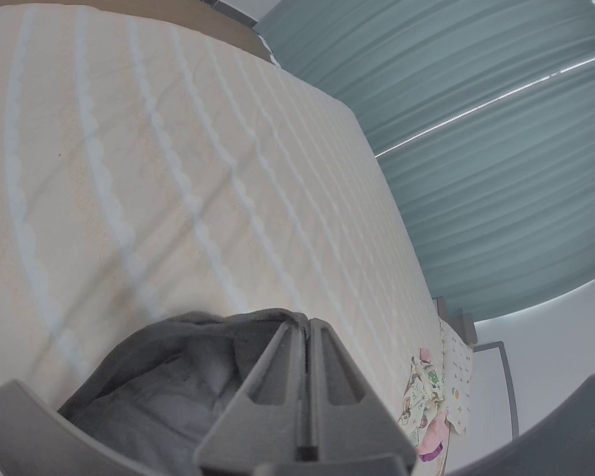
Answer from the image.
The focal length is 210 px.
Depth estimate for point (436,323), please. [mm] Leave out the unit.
1165
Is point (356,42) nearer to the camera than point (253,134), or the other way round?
point (253,134)
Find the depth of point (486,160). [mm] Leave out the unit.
1026
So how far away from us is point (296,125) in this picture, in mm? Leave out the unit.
445
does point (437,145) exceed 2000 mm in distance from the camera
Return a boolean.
false
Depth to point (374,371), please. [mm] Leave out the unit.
401
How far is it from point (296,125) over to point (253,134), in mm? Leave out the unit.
172
